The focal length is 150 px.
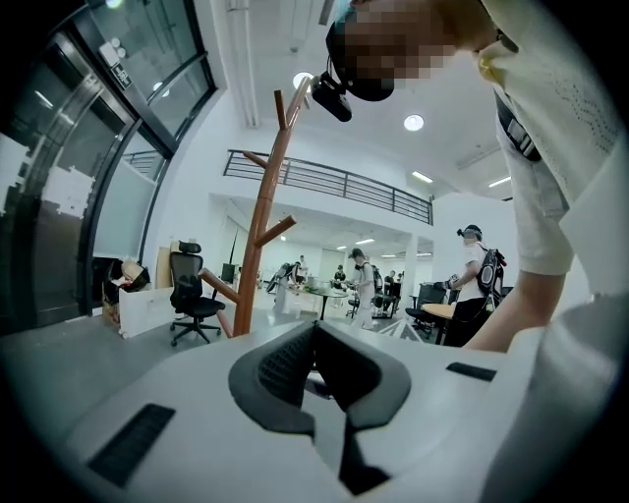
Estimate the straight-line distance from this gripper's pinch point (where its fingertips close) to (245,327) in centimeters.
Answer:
21.2

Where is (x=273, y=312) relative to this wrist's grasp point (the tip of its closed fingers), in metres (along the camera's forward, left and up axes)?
(3.242, 1.002, -1.456)

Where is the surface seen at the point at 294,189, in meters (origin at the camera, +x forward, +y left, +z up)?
(3.580, 0.522, 1.560)

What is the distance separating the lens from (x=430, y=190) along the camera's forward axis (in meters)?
5.10

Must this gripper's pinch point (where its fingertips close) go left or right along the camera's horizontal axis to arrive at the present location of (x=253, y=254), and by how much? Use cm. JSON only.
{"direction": "left", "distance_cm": 12.2}

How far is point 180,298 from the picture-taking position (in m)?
1.38

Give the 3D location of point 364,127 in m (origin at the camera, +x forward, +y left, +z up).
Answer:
(3.558, -1.467, 3.690)

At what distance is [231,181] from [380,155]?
4.78 m

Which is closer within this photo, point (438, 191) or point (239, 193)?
point (239, 193)

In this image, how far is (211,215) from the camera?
11.371 feet

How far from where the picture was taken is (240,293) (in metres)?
0.25

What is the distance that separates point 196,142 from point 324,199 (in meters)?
3.16

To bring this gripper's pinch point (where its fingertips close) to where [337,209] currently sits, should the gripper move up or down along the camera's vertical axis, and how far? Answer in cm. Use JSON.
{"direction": "up", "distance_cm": 110.9}

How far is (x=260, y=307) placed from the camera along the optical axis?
11.942 ft

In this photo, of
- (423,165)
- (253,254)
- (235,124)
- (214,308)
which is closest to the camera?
(253,254)

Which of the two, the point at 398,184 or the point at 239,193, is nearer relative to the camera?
the point at 239,193

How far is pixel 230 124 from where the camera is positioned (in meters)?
2.95

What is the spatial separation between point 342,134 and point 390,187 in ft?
7.42

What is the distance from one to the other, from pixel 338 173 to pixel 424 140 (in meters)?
3.06

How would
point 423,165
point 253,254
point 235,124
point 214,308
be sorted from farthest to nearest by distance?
point 423,165, point 235,124, point 214,308, point 253,254

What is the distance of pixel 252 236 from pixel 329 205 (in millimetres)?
3654

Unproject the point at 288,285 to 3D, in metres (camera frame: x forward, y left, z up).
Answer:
(3.764, 0.690, -0.911)

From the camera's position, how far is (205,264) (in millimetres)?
3484

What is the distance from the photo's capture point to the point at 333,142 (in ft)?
13.34

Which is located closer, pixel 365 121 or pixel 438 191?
pixel 365 121

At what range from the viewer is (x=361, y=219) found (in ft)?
12.59

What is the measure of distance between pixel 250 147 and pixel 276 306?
4.49m
